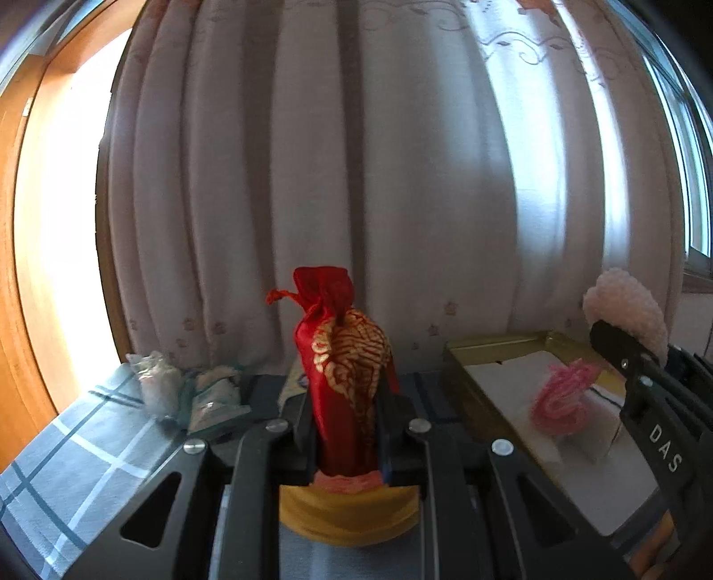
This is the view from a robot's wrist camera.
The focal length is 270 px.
The pale pleated curtain at <357, 179> lies at a distance from the red drawstring pouch at <343, 375> of about 25.5 centimeters.
In the depth comparison of the yellow tin at <348, 513> and the red drawstring pouch at <343, 375>, the closer one is the red drawstring pouch.
The camera sees the surface at <146, 396> at a depth of 22.4 centimeters.
As the crow flies, the surface at <293, 500> to the surface at <443, 288> is 27.6 centimeters.
From the lens, the pale pleated curtain at <357, 179> is about 28.3 centimeters away.
The 3D distance between the yellow tin at <348, 513> and the surface at <315, 365> comes to 9.6 centimeters.
Checking the surface at <293, 500> against the surface at <227, 196>, the one with less depth is the surface at <293, 500>.
The distance of the surface at <435, 186> from the surface at <438, 184> is about 0.5 centimeters.
